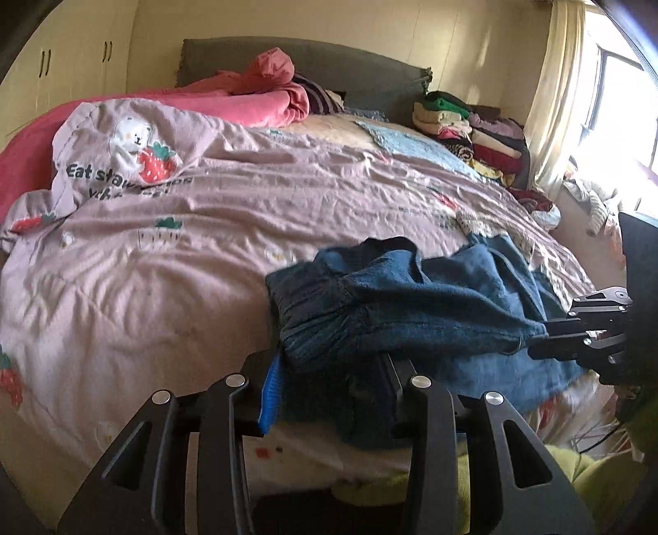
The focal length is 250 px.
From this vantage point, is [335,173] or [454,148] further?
[454,148]

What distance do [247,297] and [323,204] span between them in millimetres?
198

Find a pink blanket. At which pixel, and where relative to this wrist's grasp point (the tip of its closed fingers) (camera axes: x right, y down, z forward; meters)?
(255,99), offset (-0.238, -0.615, 0.556)

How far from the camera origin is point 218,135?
1.390 ft

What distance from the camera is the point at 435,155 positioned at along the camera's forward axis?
1029 millimetres

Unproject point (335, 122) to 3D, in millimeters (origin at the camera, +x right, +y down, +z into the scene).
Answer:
(48, -785, 1172)

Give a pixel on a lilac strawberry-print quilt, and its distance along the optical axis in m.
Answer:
(206, 231), 0.267 m

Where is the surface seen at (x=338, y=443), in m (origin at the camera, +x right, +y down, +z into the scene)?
(0.008, 0.118, 0.145)

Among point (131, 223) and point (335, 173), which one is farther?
point (335, 173)

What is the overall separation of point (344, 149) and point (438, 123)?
4.606ft

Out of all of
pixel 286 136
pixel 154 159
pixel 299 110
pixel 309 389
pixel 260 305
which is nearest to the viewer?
pixel 309 389

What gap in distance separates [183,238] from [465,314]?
27.5 centimetres

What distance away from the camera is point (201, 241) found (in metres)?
0.26

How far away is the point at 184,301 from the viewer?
183 mm

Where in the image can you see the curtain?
[551, 103]

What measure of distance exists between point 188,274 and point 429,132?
1.98m

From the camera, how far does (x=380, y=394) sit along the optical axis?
80 millimetres

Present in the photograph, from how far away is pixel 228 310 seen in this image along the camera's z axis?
0.615 feet

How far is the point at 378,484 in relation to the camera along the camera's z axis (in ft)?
0.43

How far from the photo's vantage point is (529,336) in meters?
0.11
